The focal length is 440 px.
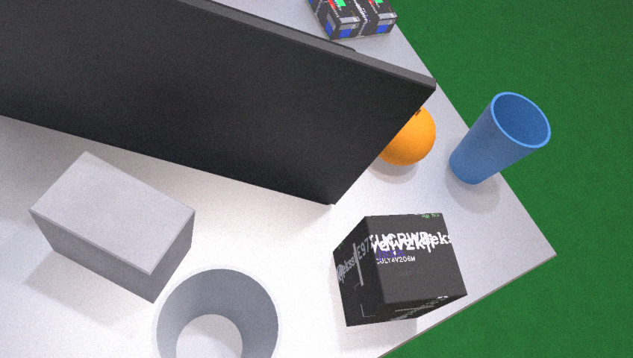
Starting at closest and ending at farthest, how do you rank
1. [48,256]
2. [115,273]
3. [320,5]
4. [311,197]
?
[115,273], [48,256], [311,197], [320,5]

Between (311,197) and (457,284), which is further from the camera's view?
(311,197)

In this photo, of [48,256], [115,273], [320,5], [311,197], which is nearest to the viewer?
[115,273]

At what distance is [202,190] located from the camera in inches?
16.06

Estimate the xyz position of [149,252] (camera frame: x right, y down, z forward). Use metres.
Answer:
(-0.109, 0.048, 0.290)

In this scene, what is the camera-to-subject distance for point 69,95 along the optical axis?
33.5cm

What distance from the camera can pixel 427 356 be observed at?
132.3 cm

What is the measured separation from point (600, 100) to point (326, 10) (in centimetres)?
218.7

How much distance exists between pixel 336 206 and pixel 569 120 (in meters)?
2.016

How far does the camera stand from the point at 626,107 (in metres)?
2.243

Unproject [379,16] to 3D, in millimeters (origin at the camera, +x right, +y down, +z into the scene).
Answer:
(79, -204, 557)

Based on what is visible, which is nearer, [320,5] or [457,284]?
[457,284]

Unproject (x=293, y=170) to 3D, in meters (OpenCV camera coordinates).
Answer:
(-0.020, -0.007, 0.380)

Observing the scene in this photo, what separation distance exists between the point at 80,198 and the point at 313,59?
0.180m

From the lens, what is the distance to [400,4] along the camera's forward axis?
6.969 feet

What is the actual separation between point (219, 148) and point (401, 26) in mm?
1873

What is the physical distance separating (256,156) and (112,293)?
6.13 inches

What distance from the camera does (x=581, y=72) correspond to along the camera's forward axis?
2277 mm

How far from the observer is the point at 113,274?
32.7 cm

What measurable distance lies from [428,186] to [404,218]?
142mm

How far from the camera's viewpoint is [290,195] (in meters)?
0.431

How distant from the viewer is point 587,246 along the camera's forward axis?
5.624ft

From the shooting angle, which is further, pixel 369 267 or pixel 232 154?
pixel 232 154
